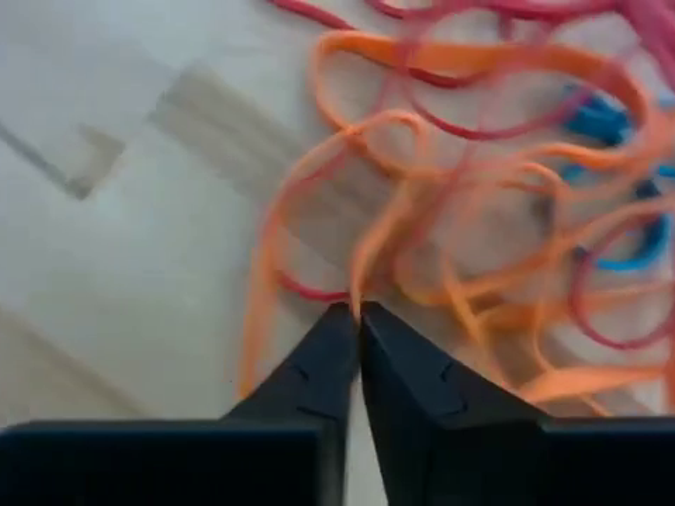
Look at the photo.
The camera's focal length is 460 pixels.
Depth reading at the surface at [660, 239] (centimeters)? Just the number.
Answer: 10.9
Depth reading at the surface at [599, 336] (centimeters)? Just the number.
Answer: 11.1
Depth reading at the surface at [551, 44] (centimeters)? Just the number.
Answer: 10.9
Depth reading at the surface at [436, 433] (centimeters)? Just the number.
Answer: 6.1
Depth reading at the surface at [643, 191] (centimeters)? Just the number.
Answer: 11.0
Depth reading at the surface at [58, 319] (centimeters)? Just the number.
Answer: 10.8
